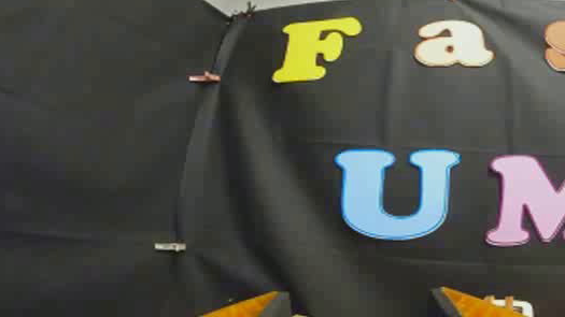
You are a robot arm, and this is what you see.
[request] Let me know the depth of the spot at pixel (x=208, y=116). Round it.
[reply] roughly 122 centimeters
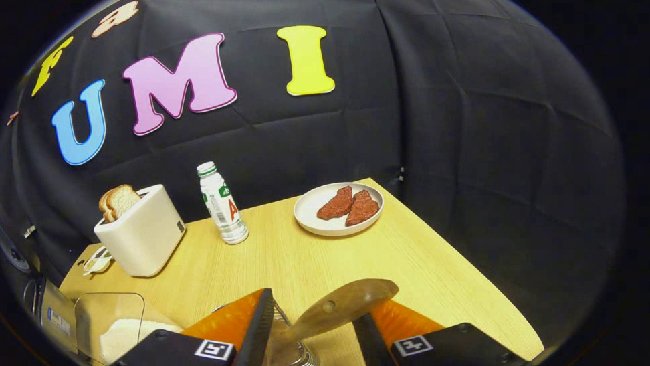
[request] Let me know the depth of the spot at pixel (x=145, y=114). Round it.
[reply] roughly 47 centimeters
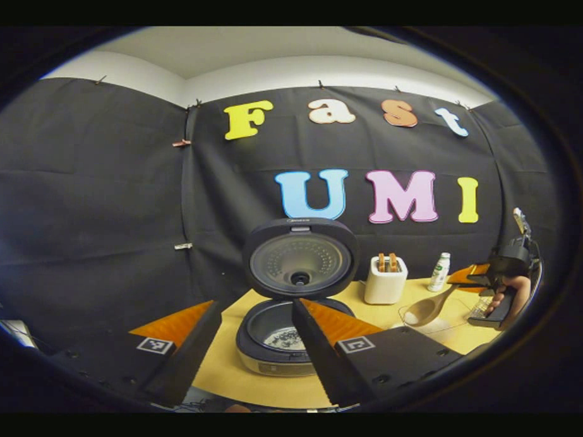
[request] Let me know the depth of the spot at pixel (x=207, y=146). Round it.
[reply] roughly 100 centimeters
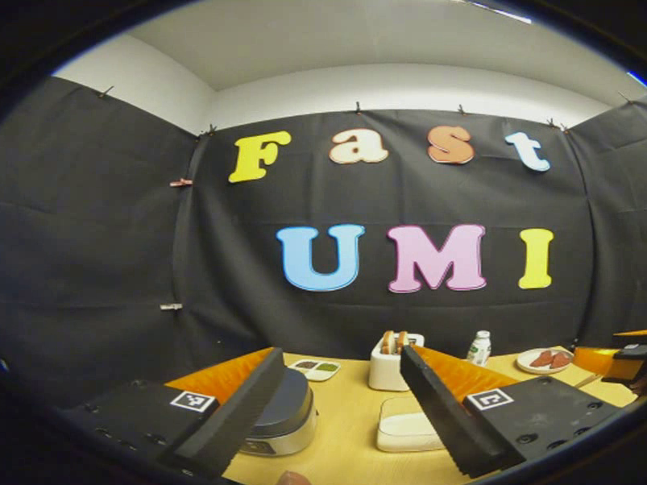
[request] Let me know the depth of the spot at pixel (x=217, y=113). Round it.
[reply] roughly 139 centimeters
